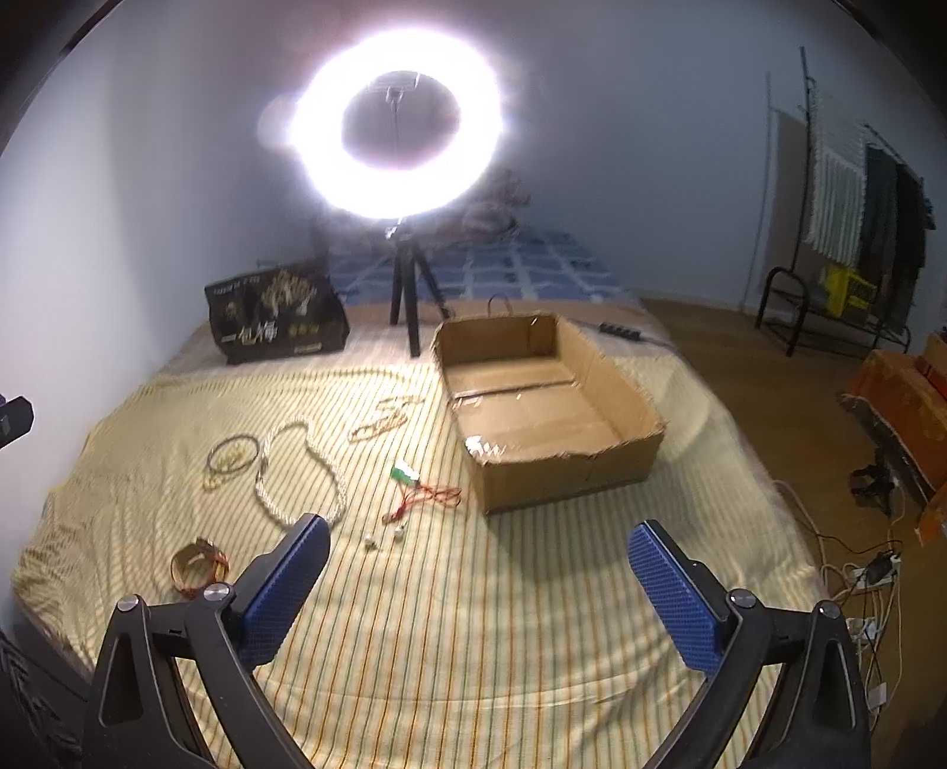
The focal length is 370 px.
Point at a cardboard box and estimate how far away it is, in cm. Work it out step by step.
Position in the image: (550, 420)
Edge pixels: (456, 421), (629, 380)
Span in pixels = √((629 − 456)² + (421 − 380)²) = 178 px
Actual span ≈ 18.6 cm
Distance from the camera = focal length × actual span ÷ span in pixels = 370 × 18.6 ÷ 178 = 38.7 cm
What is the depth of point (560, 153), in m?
1.347
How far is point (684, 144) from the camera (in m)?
1.220
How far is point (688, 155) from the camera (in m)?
1.253
